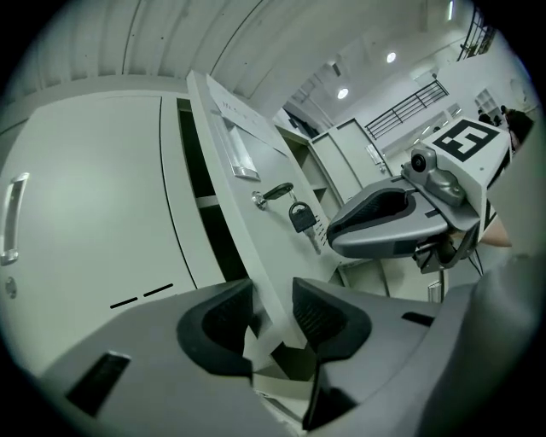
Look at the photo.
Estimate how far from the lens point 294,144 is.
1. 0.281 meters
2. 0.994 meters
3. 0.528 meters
3. 0.528 meters
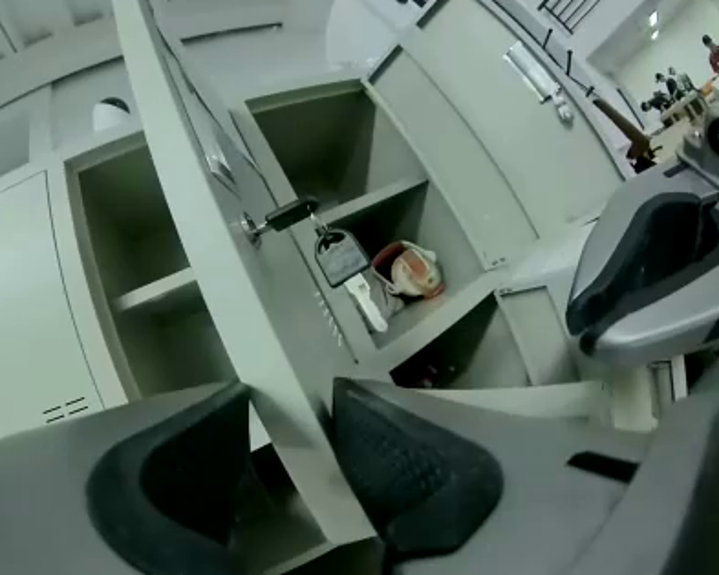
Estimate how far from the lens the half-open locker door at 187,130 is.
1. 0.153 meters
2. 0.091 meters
2. 0.091 meters
